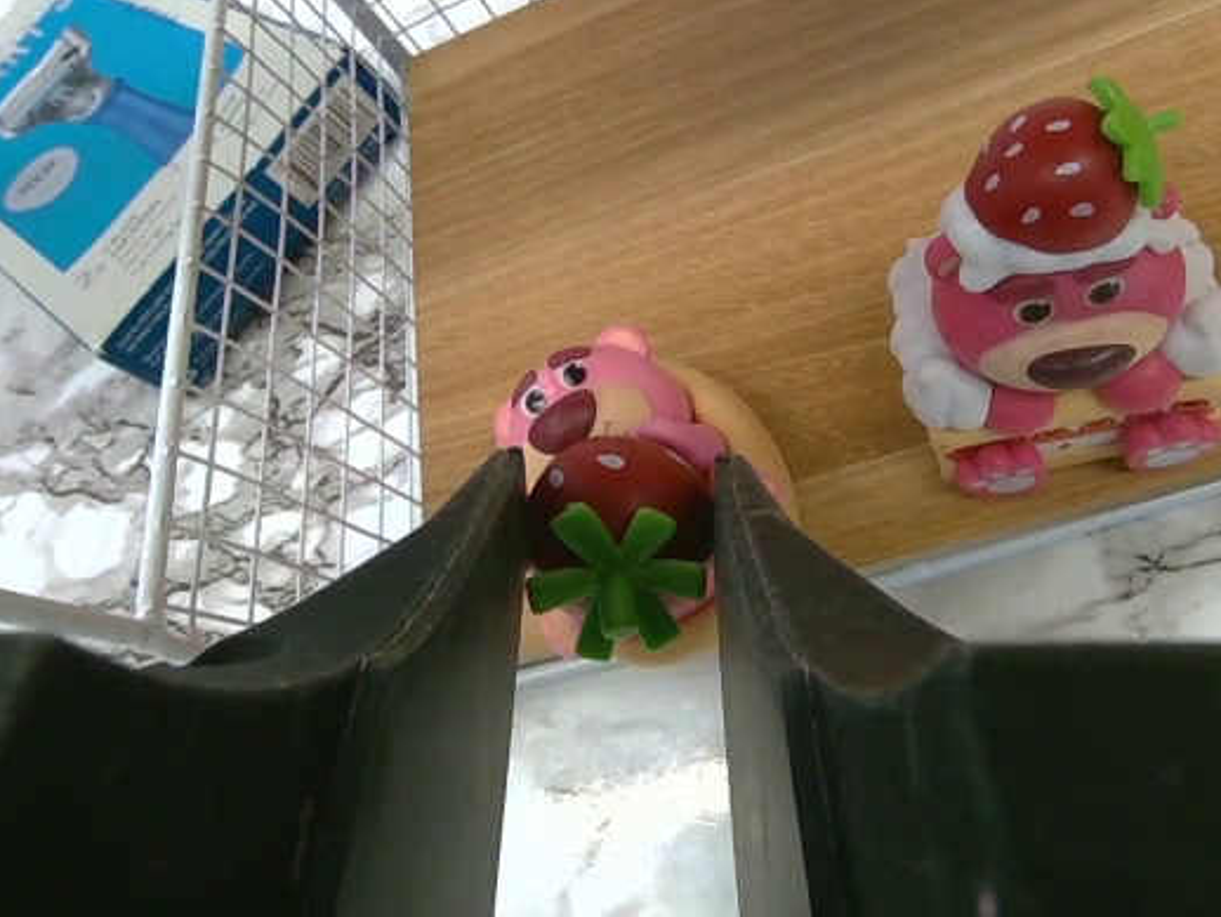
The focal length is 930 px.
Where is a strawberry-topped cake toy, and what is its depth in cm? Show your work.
Position in the image: (1068, 333)
Endpoints: (897, 357), (1206, 246)
Size in the image = √((1206 − 897)² + (357 − 246)²) = 328 px
Physical size ≈ 5.0 cm
Distance = focal length × physical size / size in the image = 930 × 5.0 / 328 = 14.2 cm
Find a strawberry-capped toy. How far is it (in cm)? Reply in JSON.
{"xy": [602, 423], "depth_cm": 15.8}
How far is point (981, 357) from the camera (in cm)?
14.1
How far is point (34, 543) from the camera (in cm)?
27.9
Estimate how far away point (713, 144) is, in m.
0.23
